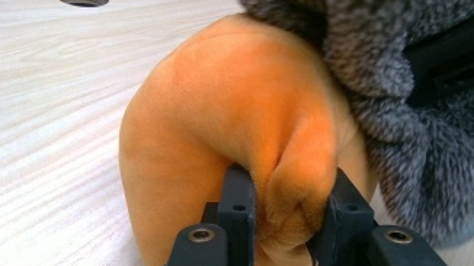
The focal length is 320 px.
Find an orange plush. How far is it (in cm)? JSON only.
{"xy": [237, 102], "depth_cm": 8.4}
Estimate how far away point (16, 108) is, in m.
0.20
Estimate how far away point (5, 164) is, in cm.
17.2
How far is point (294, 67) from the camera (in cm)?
8.5
